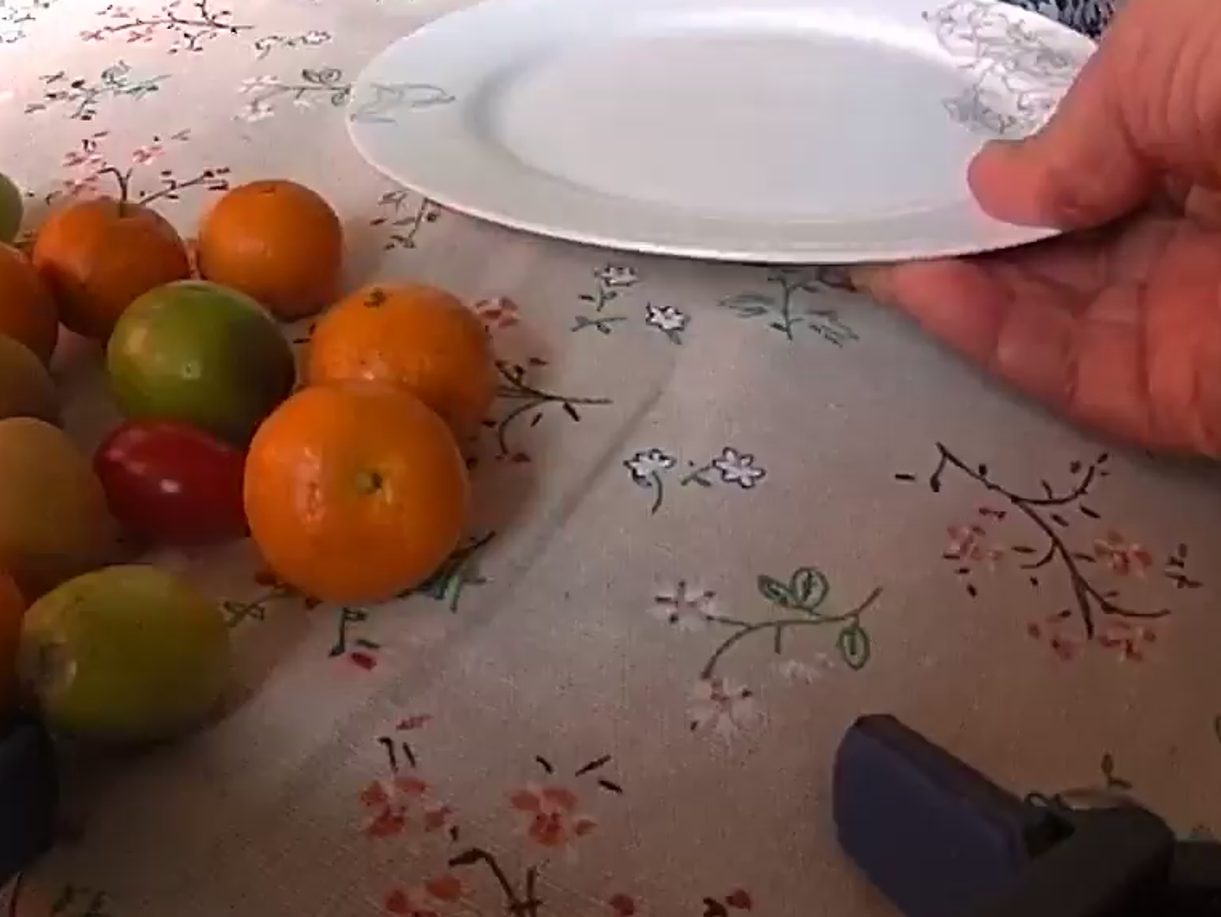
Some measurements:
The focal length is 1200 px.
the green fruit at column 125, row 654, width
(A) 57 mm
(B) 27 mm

(B) 27 mm

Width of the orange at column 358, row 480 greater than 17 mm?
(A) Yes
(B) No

(A) Yes

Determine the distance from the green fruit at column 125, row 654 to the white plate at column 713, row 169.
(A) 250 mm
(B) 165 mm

(B) 165 mm

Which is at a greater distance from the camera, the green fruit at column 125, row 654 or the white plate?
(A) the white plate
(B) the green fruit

(A) the white plate

